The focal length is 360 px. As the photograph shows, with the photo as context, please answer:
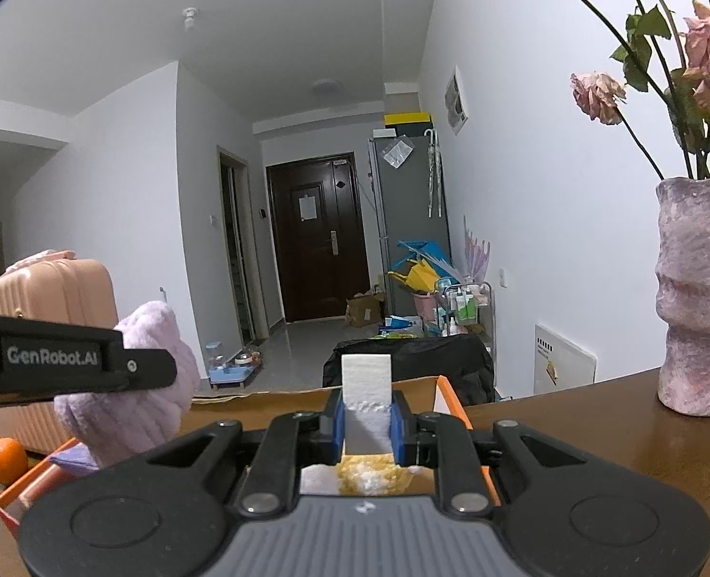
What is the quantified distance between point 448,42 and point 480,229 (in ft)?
3.96

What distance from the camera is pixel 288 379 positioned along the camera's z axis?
2675mm

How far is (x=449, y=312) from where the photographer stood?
5.922 ft

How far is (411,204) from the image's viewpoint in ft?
9.06

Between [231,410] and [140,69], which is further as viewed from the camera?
[140,69]

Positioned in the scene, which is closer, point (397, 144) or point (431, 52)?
point (431, 52)

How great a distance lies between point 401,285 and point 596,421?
8.288 ft

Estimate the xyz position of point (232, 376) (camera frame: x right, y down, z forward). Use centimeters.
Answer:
(-94.7, 66.4, 256.5)

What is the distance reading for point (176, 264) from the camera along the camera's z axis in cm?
245.7

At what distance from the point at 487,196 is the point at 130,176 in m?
2.63

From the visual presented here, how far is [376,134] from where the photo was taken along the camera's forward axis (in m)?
2.71

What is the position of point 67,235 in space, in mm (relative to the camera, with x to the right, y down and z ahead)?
(-2664, -552, 2466)

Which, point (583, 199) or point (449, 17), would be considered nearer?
point (583, 199)

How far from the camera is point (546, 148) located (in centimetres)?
94.9

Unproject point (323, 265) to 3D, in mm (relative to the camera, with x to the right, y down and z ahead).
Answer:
(-418, -299, 4681)

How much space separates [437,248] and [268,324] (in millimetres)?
2507

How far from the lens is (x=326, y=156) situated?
4.44 metres

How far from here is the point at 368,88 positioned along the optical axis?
363.5 cm

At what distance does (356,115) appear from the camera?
4.12 metres

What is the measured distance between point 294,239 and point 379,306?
1.50m

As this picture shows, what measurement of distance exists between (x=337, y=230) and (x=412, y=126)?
207.8 centimetres

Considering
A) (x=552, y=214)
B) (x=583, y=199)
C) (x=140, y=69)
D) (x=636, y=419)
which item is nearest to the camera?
(x=636, y=419)

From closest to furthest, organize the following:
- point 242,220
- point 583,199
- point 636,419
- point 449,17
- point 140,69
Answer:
point 636,419, point 583,199, point 449,17, point 140,69, point 242,220
